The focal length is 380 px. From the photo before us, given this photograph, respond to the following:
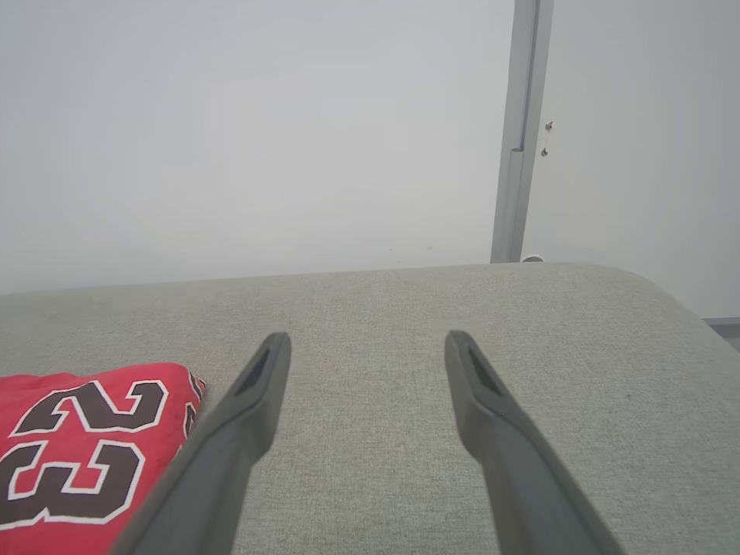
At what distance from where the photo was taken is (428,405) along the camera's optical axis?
27.6 centimetres

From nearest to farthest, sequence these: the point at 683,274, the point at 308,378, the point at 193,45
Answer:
1. the point at 308,378
2. the point at 193,45
3. the point at 683,274

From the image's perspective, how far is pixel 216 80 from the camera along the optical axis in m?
0.519

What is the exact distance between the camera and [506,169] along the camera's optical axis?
1.976 ft

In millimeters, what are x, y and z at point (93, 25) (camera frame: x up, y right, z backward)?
(331, -363, -475)

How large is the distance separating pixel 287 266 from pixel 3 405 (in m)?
0.450

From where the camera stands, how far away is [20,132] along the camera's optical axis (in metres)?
0.543

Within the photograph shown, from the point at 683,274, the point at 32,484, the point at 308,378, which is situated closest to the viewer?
the point at 32,484

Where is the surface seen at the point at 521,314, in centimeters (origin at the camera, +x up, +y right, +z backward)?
(-3.5, 14.5, -37.1)

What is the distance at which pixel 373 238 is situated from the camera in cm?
63.9

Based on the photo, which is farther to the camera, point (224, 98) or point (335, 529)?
point (224, 98)

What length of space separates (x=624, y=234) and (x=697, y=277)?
0.626 ft

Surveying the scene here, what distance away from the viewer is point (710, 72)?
0.576 m

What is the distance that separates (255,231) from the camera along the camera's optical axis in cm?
63.1

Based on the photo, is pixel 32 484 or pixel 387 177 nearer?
pixel 32 484

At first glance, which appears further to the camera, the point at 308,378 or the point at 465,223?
the point at 465,223

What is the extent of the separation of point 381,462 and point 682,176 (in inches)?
28.61

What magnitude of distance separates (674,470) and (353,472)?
0.193m

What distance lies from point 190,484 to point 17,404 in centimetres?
26.2

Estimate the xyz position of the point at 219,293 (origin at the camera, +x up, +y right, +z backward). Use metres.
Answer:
(-0.019, -0.174, -0.434)

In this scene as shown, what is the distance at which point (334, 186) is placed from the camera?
597mm

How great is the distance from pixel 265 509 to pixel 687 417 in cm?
28.1

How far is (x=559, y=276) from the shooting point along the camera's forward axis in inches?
17.04
